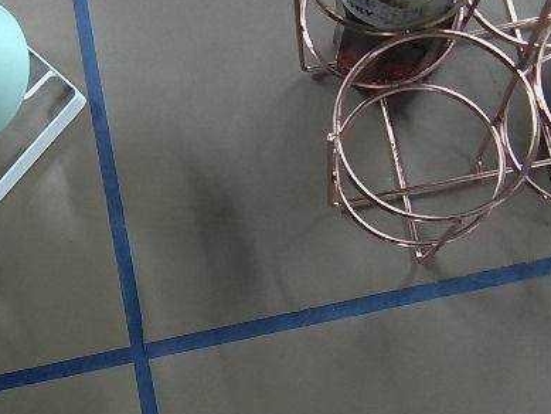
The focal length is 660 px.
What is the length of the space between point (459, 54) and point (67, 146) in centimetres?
25.3

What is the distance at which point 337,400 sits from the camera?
375 mm

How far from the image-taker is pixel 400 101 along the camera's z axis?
1.359ft

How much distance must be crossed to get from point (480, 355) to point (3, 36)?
1.005 ft

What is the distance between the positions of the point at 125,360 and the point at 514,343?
0.745 ft

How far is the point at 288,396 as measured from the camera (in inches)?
14.87

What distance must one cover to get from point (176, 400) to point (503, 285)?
202 millimetres

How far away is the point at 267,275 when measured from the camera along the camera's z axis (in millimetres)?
396

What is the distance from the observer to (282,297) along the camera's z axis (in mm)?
392

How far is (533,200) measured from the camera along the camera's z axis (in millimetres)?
393

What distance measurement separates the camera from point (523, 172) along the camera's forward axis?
287mm

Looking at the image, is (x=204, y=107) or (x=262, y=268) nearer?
(x=262, y=268)

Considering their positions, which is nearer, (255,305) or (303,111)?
(255,305)

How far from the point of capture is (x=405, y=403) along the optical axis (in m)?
0.372

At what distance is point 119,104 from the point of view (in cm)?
43.0

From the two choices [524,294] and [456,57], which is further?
[456,57]

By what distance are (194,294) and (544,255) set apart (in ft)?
0.673

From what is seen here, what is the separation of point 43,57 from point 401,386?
0.312 m

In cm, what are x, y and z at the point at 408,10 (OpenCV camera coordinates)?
(5.7, -8.3, 29.2)

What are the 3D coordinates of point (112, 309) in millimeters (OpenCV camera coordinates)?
(-100, 63, 398)

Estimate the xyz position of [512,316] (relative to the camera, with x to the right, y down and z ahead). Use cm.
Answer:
(13.4, 6.3, 37.9)
